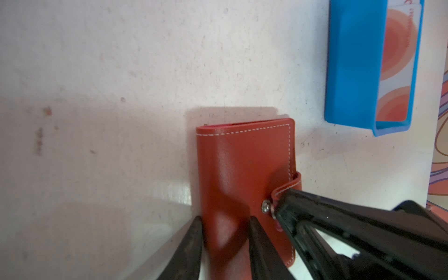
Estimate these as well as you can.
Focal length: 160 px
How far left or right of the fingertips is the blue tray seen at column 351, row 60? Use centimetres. Right by 10.4 centimetres.
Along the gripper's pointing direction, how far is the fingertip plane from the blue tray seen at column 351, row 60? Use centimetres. About 7.7 centimetres.
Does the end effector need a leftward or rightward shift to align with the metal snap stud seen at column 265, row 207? Right.
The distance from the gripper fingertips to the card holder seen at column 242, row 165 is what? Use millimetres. About 39 millimetres.
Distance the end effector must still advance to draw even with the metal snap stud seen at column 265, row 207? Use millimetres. About 8 millimetres.
